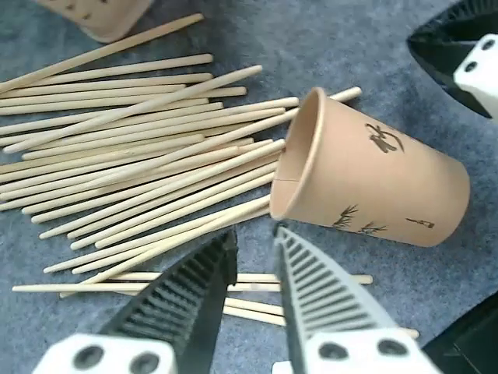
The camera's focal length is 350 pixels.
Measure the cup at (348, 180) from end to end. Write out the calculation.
Physical size ≈ 10.3 cm
Opposite edges: (286, 147), (450, 234)
Size in the image = √((450 − 286)² + (234 − 147)²) = 186 px
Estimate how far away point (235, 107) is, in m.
0.230
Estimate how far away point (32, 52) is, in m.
0.247
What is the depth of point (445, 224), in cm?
18.3
